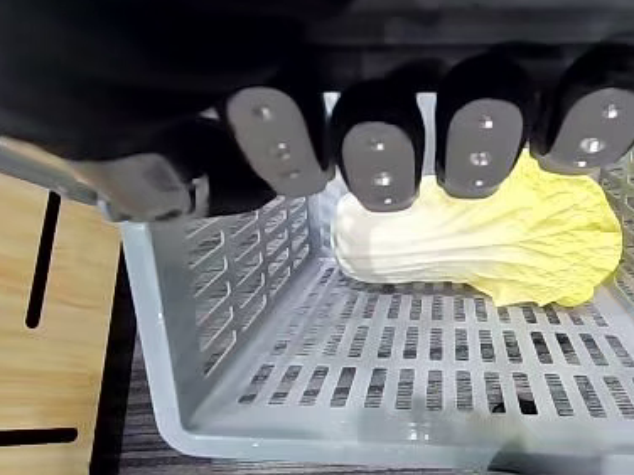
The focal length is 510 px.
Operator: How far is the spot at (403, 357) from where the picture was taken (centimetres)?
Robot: 28.4 centimetres
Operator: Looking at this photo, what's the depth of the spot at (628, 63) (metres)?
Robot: 0.068 metres
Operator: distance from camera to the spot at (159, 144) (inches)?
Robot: 3.2 inches
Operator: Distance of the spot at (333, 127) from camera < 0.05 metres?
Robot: Nope
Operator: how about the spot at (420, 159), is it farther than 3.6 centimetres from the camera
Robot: Yep
